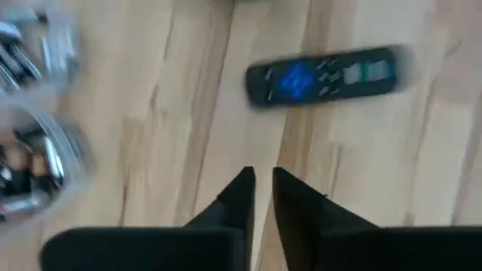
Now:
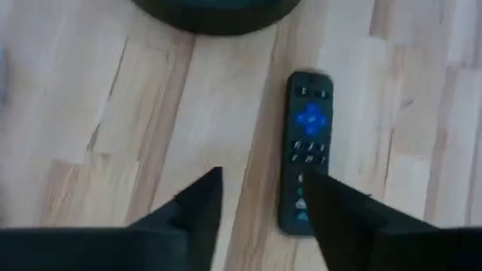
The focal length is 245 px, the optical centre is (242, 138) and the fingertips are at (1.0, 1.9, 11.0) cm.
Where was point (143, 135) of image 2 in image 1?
[194, 93]
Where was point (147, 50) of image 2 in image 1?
[192, 17]
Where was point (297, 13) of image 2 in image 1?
out of view
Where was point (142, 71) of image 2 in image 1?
[189, 37]
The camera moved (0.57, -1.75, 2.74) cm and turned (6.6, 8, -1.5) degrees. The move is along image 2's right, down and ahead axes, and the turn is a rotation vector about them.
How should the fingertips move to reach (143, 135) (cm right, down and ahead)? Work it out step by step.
Same point in image 1: (194, 93)
Lens distortion: small
Without the rotation = (194, 93) rotated by (-6.6, -8, 1.5) degrees = (159, 119)
Parallax in x = 159 - 143 = 16 px
Pixels from centre = 159 - 242 = -83 px
Depth = (focal length × move right - pixels from centre × move ahead) / parallax = (245 × 0.57 - (-83) × 2.74) / 16 = (139.65 - (-227.42)) / 16 = 367.07 / 16 = 22.9 cm
Right of the camera = (x - centre x) × depth / focal length = (143 - 242) × 22.9 / 245 = -9.3 cm
Down from the camera = (y - centre y) × depth / focal length = (135 - 138) × 22.9 / 245 = -0.3 cm
From the fingertips = (right, down, depth) - fingertips = (-9.3, -0.3, 22.9) - (1.0, 1.9, 11.0) = (-10.3, -2.2, 11.9) cm
Between the fingers? no
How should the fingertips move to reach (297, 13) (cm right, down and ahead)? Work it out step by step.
Same point in image 1: out of view, so can't triangulate
Estimated depth ≈ 26.6 cm
Right of the camera = (x - centre x) × depth / focal length = (297 - 242) × 26.6 / 245 = 6.0 cm
Down from the camera = (y - centre y) × depth / focal length = (13 - 138) × 26.6 / 245 = -13.6 cm
From the fingertips = (right, down, depth) - fingertips = (6.0, -13.6, 26.6) - (1.0, 1.9, 11.0) = (5.0, -15.5, 15.6) cm
Between the fingers? no
